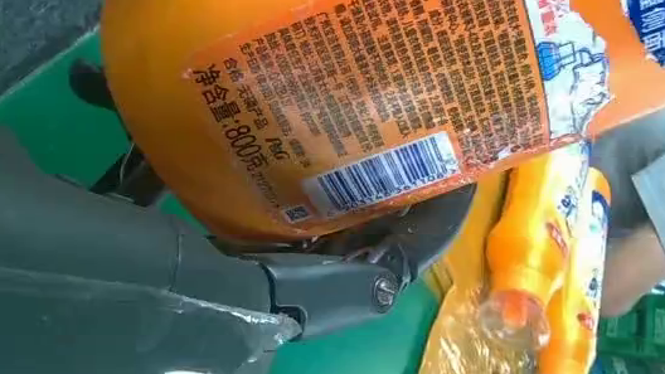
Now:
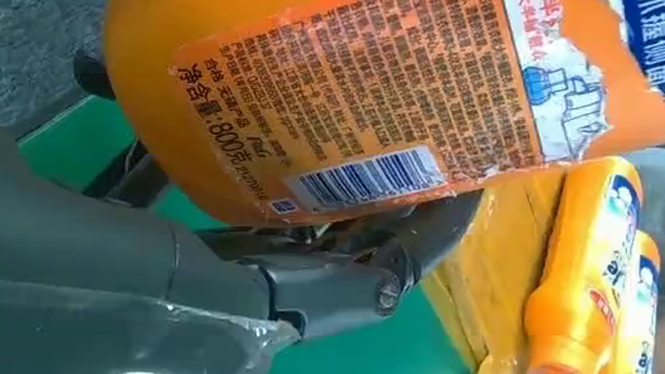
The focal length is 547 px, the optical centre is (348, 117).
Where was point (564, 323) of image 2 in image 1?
[522, 252]
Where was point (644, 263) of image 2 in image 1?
[595, 198]
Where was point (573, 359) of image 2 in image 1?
[529, 284]
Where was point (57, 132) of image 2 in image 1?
[39, 84]
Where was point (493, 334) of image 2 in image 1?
[457, 268]
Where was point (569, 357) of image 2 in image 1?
[526, 282]
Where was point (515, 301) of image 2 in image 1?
[478, 237]
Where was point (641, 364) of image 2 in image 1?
[591, 288]
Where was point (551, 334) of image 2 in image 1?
[509, 263]
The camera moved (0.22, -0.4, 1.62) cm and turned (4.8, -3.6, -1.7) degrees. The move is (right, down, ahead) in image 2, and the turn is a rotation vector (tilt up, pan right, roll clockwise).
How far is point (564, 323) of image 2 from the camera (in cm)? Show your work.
Match in image 1: (522, 252)
Lens distortion: small
With the camera's turn undone = (522, 252) rotated by (-4.8, 3.6, 1.7) degrees = (561, 311)
Disparity in y = 311 − 323 = -12 px
Pixels from centre = 311 − 117 = 194 px
Depth = (focal length × move down − pixels from centre × move ahead) / disparity = (547 × (-0.4) − 194 × 1.62) / (-12) = (-218.8 − 314.28) / (-12) = -533.08 / (-12) = 44.4 cm
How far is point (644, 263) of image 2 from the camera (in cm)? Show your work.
Match in image 1: (595, 198)
Lens distortion: small
With the camera's turn undone = (595, 198) rotated by (-4.8, 3.6, 1.7) degrees = (639, 257)
Disparity in y = 257 − 263 = -6 px, too small to triangulate
Estimated depth ≈ 59.9 cm
